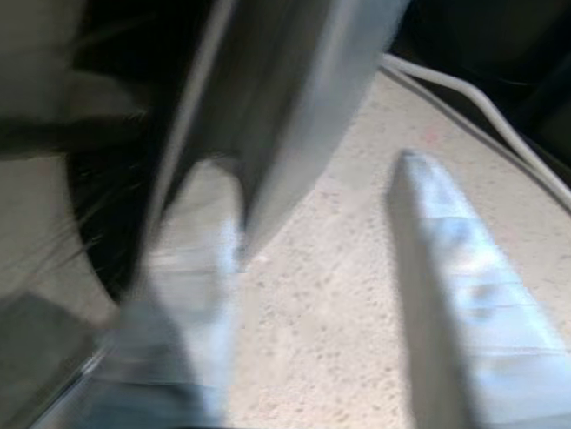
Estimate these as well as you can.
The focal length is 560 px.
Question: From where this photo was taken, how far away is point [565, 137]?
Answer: From the lens, point [565, 137] is about 39.3 cm away.

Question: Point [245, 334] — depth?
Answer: Point [245, 334] lies at roughly 27.8 cm from the camera.

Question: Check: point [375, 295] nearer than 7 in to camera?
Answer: no

